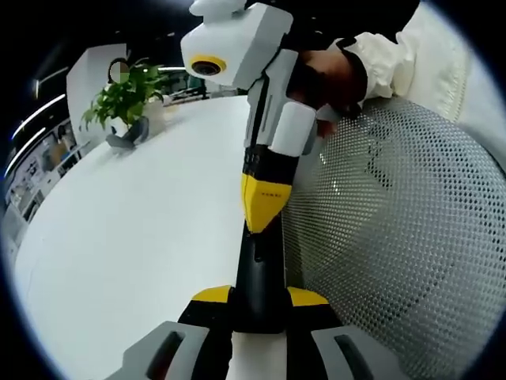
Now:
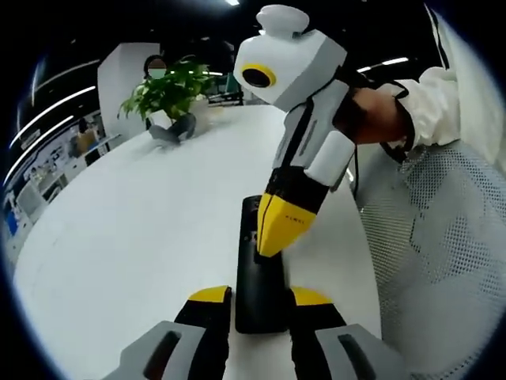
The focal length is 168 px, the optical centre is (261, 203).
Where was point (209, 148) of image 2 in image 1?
[157, 149]
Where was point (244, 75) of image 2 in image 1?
moved
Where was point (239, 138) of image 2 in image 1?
[186, 135]
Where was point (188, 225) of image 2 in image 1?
[125, 224]
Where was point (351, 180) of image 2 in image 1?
hidden
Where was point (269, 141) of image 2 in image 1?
[212, 135]
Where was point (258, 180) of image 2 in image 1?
[186, 176]
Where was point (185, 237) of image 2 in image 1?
[122, 235]
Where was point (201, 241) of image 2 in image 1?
[131, 237]
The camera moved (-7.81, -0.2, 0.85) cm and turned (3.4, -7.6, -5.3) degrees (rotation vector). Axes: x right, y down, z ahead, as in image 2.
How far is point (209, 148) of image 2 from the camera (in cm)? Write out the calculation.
In image 1: (157, 149)
Lens distortion: too large to triangulate
Depth ≈ 39.4 cm
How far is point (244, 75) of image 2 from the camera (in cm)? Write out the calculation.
In image 1: it moved, so can't triangulate
Depth ≈ 10.0 cm
